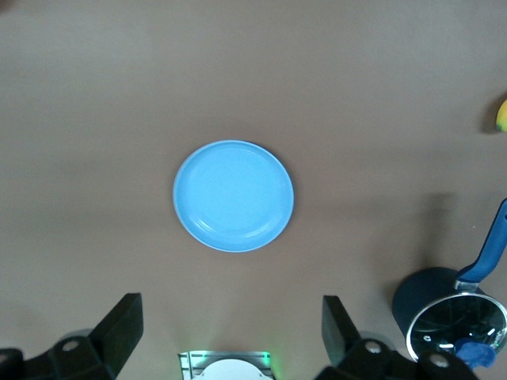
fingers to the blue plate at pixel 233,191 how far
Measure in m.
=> Around 0.370 metres to the blue plate at pixel 233,191.
